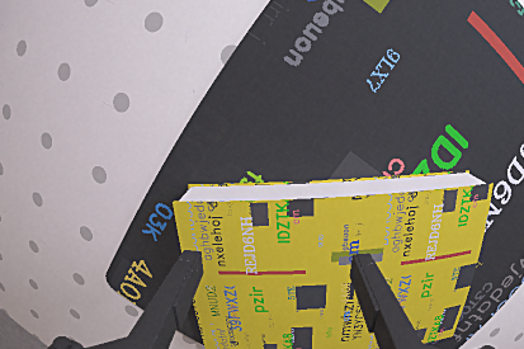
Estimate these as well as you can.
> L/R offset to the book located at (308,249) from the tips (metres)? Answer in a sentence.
The left/right displacement of the book located at (308,249) relative to the tool tip is 0.018 m to the right.
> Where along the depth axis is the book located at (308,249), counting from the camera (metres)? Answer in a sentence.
From the lens, the book located at (308,249) is about 0.168 m away.
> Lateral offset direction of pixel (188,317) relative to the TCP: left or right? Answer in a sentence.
To line up with pixel (188,317), the gripper must shift left.
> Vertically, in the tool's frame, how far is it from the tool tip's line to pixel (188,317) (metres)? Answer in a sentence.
Aligning the fingers with pixel (188,317), as seen in the wrist camera, takes a vertical move of 0.121 m down.
